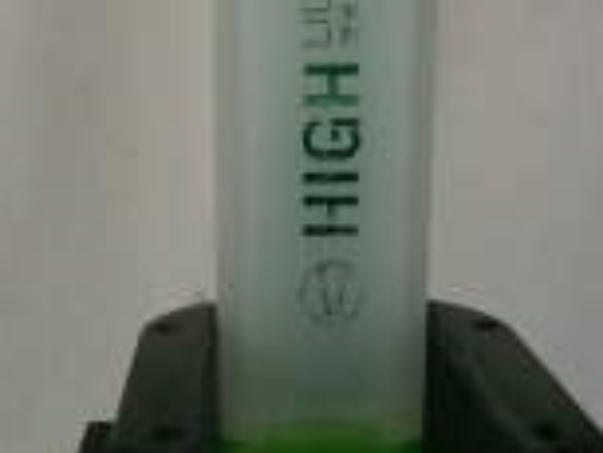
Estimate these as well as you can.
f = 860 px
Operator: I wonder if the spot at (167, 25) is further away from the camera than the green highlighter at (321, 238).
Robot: yes
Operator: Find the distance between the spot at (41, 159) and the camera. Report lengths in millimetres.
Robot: Looks like 151 millimetres.
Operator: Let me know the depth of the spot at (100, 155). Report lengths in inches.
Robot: Close to 6.0 inches.
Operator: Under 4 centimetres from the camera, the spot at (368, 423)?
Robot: no
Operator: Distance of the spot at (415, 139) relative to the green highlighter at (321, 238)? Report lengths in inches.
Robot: Best guess: 0.5 inches.
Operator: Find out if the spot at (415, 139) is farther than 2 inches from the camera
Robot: yes
